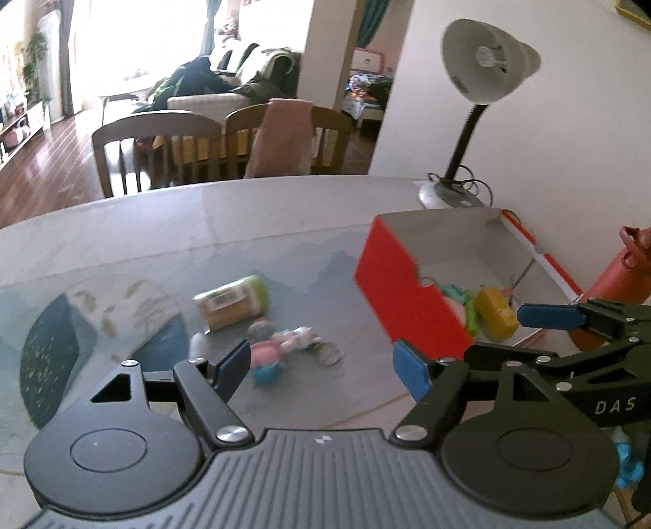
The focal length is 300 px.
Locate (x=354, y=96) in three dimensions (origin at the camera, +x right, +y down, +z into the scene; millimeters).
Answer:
(352, -1962, 3012)

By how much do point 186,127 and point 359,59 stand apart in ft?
14.740

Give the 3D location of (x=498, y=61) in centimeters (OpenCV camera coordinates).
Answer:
(25.4, -30.3, 30.7)

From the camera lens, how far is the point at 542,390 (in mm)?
67

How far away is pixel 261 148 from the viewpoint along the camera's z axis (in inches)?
36.46

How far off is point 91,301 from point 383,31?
17.502 ft

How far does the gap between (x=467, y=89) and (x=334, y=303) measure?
0.392 metres

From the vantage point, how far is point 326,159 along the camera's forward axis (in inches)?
42.59

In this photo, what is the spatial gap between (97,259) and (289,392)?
1.088ft

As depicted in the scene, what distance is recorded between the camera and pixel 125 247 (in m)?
0.381

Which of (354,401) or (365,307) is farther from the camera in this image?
(365,307)

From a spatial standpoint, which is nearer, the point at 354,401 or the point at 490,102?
the point at 354,401

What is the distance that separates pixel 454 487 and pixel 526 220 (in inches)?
31.40

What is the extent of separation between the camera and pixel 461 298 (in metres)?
0.396

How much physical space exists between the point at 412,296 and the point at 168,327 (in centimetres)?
27.1

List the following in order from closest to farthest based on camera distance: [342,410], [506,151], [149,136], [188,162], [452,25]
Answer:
1. [342,410]
2. [452,25]
3. [506,151]
4. [149,136]
5. [188,162]

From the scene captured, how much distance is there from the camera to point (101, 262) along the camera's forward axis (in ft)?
1.161

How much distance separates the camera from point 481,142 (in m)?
0.718

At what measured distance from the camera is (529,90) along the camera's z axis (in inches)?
20.71

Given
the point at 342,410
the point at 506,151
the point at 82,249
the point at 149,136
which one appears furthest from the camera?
the point at 149,136

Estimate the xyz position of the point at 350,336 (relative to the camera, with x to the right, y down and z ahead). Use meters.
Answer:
(0.033, 0.075, 0.350)

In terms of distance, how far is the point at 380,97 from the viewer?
297.3 centimetres

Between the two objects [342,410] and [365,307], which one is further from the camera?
[365,307]
